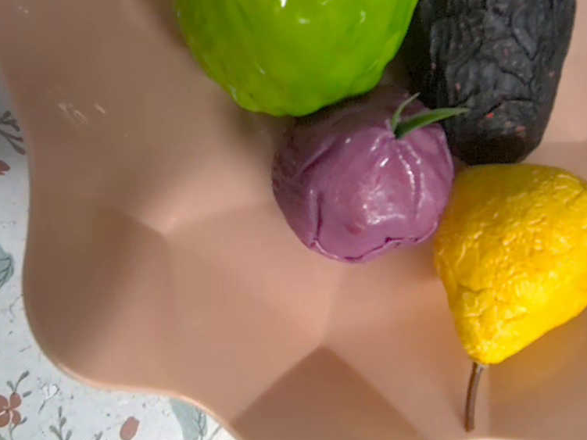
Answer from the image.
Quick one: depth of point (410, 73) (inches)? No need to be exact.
7 in
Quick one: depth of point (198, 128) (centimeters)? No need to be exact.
19 cm
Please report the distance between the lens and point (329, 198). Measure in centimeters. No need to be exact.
16 cm
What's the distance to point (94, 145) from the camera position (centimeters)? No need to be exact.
15 cm
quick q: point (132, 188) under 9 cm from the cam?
No
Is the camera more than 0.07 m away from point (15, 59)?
Yes
